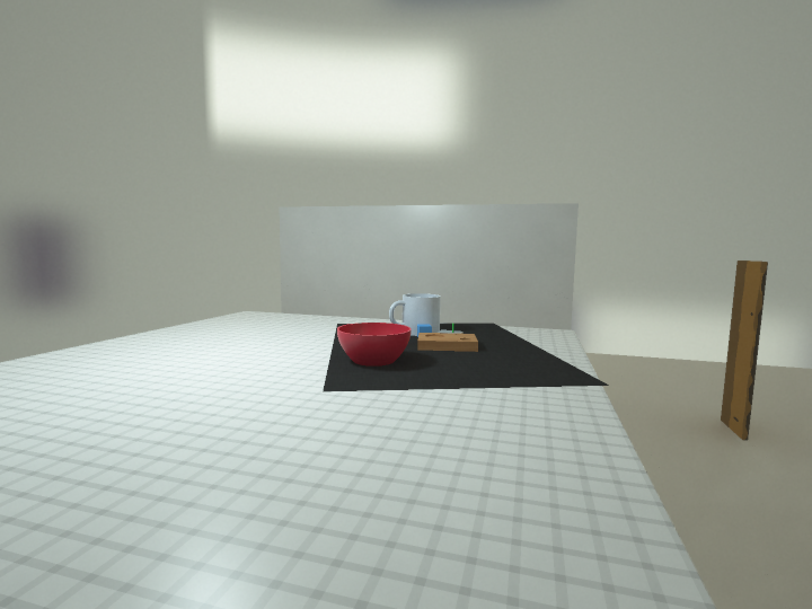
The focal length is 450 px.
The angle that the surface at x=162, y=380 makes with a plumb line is 90 degrees.
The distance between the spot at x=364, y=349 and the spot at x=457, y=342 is 8.5 inches.
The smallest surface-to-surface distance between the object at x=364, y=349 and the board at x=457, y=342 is 2.4 inches.
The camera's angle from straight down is 83 degrees.
